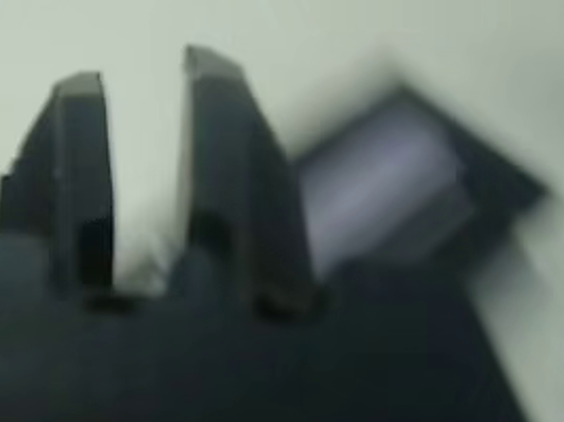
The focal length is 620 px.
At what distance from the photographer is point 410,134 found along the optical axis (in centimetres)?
19.9

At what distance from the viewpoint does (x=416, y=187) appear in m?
0.19

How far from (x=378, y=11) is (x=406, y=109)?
0.05 m

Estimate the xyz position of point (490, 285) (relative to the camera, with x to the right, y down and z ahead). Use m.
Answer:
(0.054, 0.019, 0.185)

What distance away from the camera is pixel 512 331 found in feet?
0.59

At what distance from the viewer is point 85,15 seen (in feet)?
0.70

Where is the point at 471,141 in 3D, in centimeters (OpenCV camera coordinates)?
(5.5, -2.2, 20.2)

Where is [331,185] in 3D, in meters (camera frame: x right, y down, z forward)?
(0.014, -0.007, 0.185)

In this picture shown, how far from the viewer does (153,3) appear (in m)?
0.22

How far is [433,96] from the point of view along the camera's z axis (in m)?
0.22

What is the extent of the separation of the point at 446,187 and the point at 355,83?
0.05m

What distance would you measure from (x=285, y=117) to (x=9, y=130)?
0.289 feet

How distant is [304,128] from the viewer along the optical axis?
0.20 m

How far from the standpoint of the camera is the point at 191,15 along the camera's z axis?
0.724ft

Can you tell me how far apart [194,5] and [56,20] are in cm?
5.1

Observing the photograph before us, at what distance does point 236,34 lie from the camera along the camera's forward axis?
0.22m
